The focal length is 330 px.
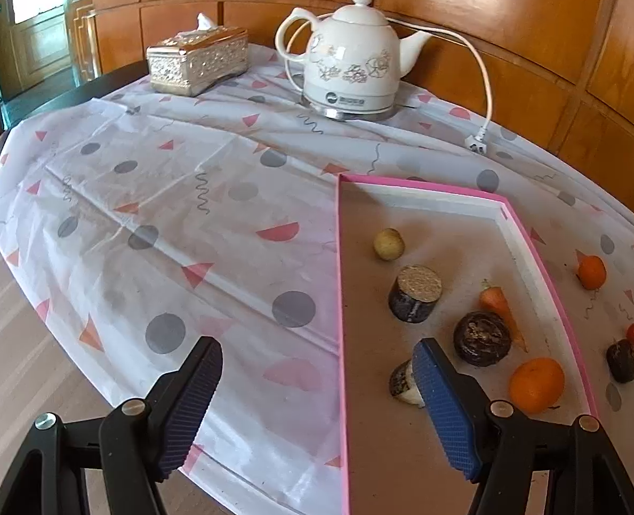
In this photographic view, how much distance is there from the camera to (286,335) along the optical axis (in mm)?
218

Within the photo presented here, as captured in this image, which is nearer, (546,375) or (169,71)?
(546,375)

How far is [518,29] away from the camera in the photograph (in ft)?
1.143

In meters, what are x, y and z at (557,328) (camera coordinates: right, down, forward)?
(0.199, 0.059, 0.214)

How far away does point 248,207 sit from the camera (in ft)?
0.997

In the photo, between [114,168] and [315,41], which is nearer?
[114,168]

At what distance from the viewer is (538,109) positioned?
415 mm

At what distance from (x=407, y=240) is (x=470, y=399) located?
222mm

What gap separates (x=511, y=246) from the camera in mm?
292

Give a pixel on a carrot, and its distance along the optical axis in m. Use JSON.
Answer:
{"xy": [500, 306], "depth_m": 0.225}

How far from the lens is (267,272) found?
0.828ft

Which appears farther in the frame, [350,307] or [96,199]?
[96,199]

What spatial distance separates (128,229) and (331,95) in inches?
13.02

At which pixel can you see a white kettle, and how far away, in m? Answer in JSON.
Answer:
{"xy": [351, 58], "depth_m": 0.387}

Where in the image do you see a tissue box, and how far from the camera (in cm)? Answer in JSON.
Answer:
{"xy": [198, 61], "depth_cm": 45.9}

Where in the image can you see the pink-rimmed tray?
[343, 309]

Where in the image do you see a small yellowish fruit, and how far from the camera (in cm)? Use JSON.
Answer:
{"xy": [388, 244], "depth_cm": 25.3}

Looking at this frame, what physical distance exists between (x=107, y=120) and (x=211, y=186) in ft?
0.984

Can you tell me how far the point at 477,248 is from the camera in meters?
0.290

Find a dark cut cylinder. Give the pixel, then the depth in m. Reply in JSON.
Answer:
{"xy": [415, 293], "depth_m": 0.215}

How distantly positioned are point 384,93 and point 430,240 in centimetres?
26.6

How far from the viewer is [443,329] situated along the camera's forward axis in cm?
22.9

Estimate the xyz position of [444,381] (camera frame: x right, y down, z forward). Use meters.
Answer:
(0.037, 0.037, 0.087)
